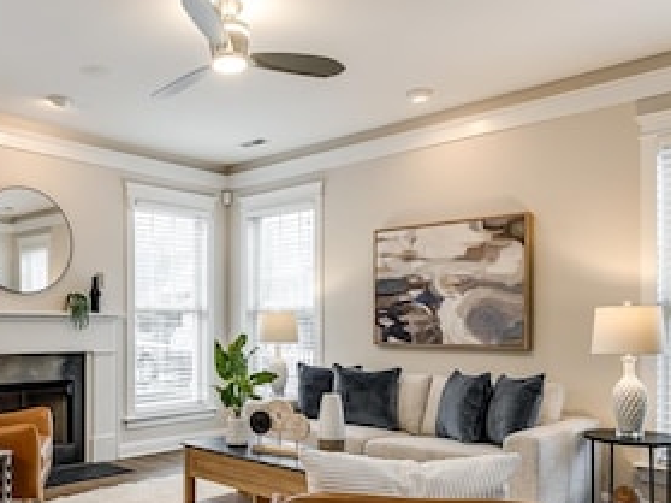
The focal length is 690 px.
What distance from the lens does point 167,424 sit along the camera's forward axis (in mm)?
6301

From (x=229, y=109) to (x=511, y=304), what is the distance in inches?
100.0

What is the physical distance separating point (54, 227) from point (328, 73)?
3.25 meters

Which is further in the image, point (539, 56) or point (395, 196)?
point (395, 196)

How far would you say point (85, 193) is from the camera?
5.89 metres

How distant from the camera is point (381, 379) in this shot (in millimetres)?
5181

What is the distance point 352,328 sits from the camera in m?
5.98

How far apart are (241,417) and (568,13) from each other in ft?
9.54

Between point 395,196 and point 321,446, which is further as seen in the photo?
point 395,196

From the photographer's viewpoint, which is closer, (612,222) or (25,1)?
(25,1)

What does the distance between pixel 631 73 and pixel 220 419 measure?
458 cm

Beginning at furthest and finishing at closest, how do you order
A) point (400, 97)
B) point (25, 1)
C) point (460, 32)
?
point (400, 97), point (460, 32), point (25, 1)

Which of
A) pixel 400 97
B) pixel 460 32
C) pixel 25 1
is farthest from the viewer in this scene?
pixel 400 97

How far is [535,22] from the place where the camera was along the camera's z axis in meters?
4.09

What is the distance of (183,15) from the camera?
12.3 feet

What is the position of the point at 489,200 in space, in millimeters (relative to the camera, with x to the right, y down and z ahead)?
(1088, -344, 5299)

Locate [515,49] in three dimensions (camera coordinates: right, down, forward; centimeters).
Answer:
(104, -118, 444)

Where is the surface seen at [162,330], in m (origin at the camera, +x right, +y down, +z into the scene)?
(-1.68, 0.77, 6.44)

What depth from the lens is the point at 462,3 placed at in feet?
12.5

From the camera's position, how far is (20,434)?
12.3ft

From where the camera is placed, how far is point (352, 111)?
18.2 ft

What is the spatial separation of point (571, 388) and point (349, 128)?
273 cm

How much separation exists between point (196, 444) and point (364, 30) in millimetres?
2617
